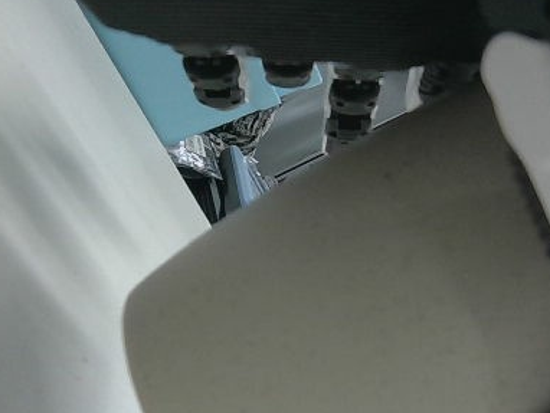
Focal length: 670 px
<question>In the actual world, the spot at (23, 243) is how far from the spot at (485, 42)?</question>
<answer>17.0 centimetres</answer>
<question>In terms of depth, which comes first from the camera: the spot at (23, 243) or the spot at (442, 264)?</question>
<answer>The spot at (442, 264)</answer>
<question>Can you estimate how far the spot at (442, 264) is from the spot at (411, 374)?</question>
<answer>1.9 centimetres</answer>
